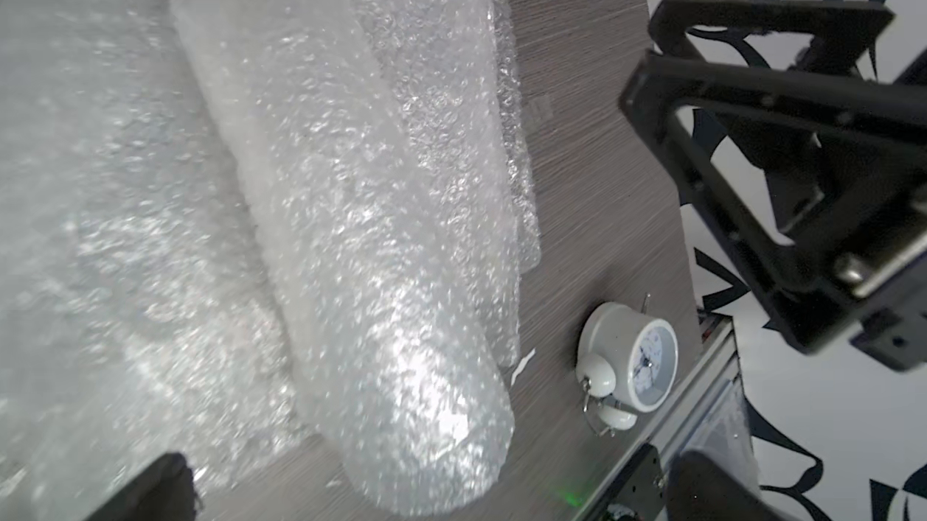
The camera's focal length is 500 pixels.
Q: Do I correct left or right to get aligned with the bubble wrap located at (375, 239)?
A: The answer is left.
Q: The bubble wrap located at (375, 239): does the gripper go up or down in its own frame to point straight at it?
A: Go down.
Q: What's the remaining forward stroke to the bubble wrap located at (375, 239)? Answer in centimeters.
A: Close to 12.6 centimeters.
